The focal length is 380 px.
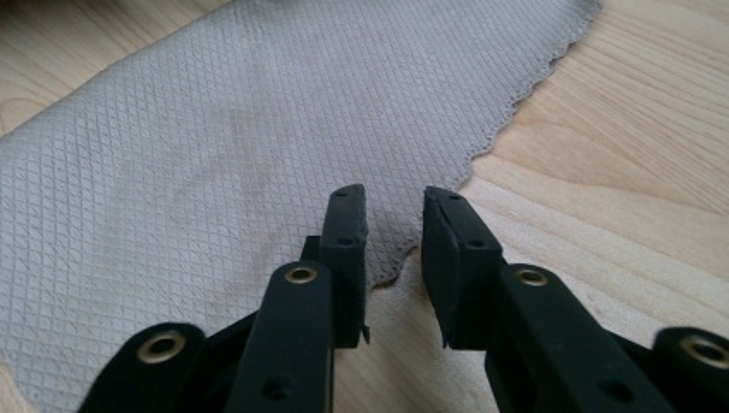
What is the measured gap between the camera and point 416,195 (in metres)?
0.12

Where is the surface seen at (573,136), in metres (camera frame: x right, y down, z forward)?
(0.075, -0.025, 0.132)

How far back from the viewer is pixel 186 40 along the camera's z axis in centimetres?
15.6

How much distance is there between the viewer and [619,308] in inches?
4.09

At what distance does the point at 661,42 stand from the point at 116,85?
221mm

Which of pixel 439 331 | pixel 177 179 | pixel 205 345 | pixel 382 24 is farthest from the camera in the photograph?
pixel 382 24

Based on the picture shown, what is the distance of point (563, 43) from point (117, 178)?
17.8 cm

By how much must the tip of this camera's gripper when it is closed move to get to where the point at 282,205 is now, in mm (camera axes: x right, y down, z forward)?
(-35, -7, 7)

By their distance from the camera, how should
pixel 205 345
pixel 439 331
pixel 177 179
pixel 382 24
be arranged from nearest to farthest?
pixel 205 345 < pixel 439 331 < pixel 177 179 < pixel 382 24

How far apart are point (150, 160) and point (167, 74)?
0.132 feet

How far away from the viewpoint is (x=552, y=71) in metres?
0.15

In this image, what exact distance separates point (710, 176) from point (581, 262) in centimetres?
5.9

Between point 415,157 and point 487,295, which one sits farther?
point 415,157

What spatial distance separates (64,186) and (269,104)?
0.238 feet

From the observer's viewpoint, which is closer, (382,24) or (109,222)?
(109,222)

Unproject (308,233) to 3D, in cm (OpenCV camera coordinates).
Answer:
(-1.7, 0.8, 11.5)

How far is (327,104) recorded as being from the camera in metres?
0.14

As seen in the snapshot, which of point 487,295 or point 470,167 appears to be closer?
point 487,295

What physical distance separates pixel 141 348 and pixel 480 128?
118 millimetres

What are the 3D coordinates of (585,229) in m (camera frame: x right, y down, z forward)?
(0.069, 0.007, 0.115)

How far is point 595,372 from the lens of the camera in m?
0.05

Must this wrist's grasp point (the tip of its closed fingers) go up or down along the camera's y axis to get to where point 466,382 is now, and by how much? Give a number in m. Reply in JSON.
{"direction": "down", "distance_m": 0.039}

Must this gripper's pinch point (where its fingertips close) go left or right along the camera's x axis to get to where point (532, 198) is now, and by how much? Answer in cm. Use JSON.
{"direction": "right", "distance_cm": 4.6}

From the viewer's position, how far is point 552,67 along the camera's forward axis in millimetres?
148

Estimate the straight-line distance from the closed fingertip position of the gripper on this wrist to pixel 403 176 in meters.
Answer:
0.02

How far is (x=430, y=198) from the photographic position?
0.299 ft

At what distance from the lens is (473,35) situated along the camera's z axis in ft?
0.52
